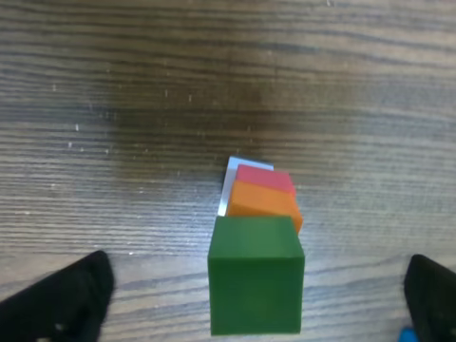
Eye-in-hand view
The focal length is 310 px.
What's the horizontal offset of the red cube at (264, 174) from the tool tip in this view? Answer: right 0.002 m
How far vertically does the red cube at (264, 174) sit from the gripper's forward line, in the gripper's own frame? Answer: up 0.002 m
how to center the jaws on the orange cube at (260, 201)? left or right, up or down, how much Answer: right 0.001 m, up 0.008 m
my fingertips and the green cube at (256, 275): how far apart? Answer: approximately 0.011 m
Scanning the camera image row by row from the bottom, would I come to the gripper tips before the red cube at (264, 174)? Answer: yes
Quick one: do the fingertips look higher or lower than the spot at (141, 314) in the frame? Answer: higher
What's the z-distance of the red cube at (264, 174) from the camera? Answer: approximately 0.152 m
